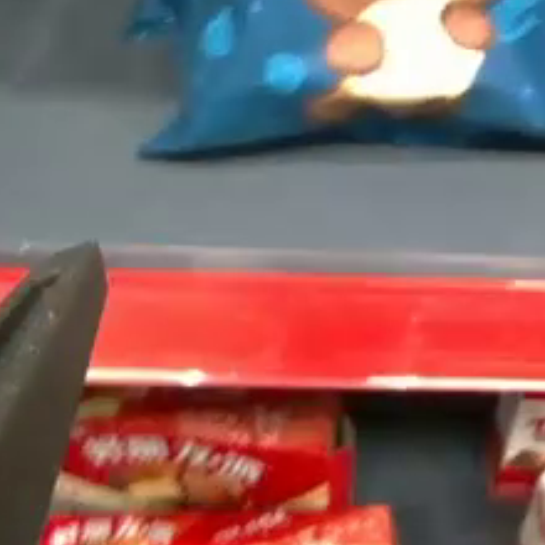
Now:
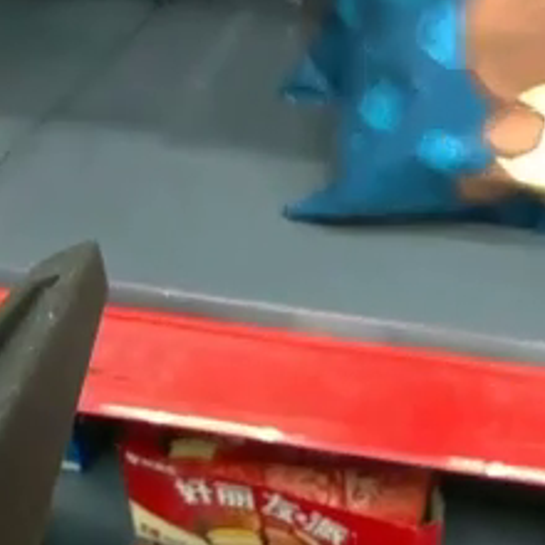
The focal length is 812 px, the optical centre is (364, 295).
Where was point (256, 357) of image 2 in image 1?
[123, 301]
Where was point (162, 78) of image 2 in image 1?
[1, 27]
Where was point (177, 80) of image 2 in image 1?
[17, 28]
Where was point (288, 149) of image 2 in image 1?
[140, 89]
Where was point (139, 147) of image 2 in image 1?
out of view
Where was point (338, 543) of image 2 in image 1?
[255, 479]
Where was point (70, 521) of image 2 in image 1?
out of view
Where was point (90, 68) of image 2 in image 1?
out of view
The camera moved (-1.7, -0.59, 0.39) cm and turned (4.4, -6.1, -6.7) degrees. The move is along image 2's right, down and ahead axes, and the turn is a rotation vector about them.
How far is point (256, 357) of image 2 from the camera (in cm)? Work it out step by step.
In image 1: (123, 301)
Lens distortion: small
Corrected for the turn = (123, 301) rotated by (-4.4, 6.1, 6.7) degrees = (211, 340)
Disparity in x = 211 - 256 = -45 px
Pixels from centre = 211 - 364 = -153 px
Depth = (focal length * move right - pixels from centre * move ahead) / disparity = (812 * (-1.7) - (-153) * 0.39) / (-45) = (-1380.4 - (-59.67)) / (-45) = -1320.73 / (-45) = 29.3 cm
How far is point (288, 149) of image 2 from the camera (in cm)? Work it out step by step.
In image 1: (140, 89)
Lens distortion: small
Corrected for the turn = (140, 89) rotated by (-4.4, 6.1, 6.7) degrees = (254, 139)
Disparity in x = 254 - 288 = -34 px
Pixels from centre = 254 - 364 = -110 px
Depth = (focal length * move right - pixels from centre * move ahead) / disparity = (812 * (-1.7) - (-110) * 0.39) / (-34) = (-1380.4 - (-42.9)) / (-34) = -1337.5 / (-34) = 39.3 cm
